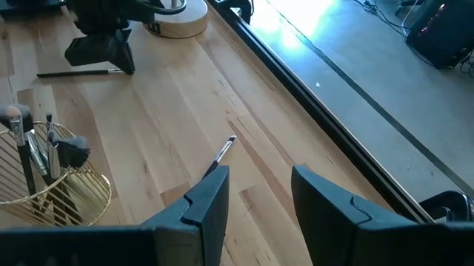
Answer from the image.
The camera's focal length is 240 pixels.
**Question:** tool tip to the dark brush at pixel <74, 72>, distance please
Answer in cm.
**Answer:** About 42.8 centimeters

